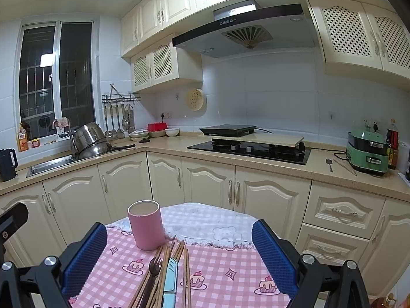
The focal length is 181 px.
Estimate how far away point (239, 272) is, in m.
0.33
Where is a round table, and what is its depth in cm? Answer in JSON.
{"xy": [237, 298], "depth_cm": 27.0}
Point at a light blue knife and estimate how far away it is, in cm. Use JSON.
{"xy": [167, 292], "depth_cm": 29.5}
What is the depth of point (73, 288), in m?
0.06
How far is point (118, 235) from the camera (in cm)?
49.5
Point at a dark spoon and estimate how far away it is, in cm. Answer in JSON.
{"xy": [150, 280], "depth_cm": 33.0}
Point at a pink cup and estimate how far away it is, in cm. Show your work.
Position in the image: (146, 226)
Edge pixels: (131, 228), (162, 221)
Span in the image = sqrt((162 - 131)**2 + (228 - 221)**2) = 32 px
Physical span ~ 8.0 cm
Depth = focal length * physical span / span in the image = 181 * 8.0 / 32 = 45.2 cm
